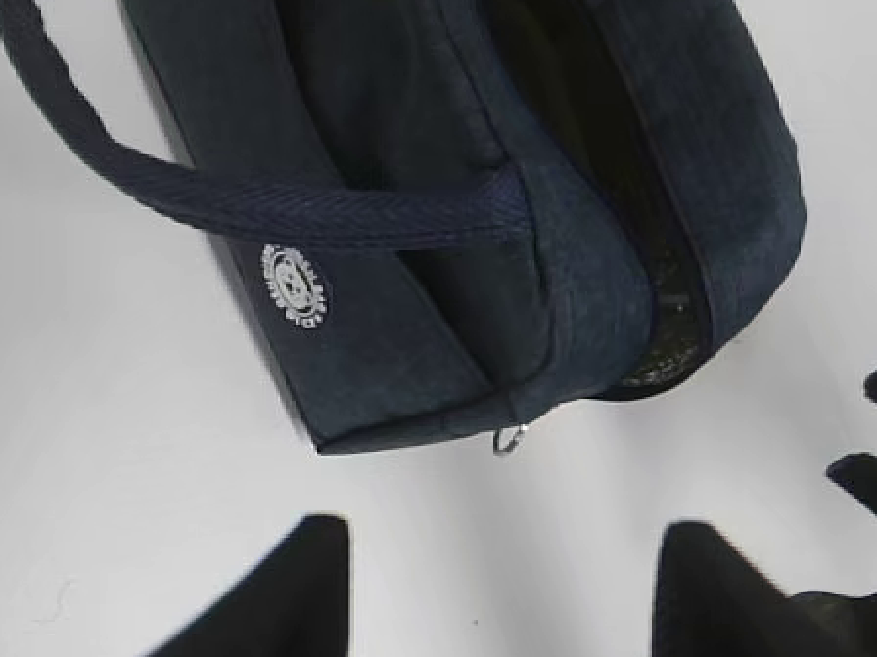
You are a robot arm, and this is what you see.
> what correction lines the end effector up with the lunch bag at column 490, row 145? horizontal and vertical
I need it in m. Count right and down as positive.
[-0.004, -0.034]
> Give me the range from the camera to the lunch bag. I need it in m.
0.245
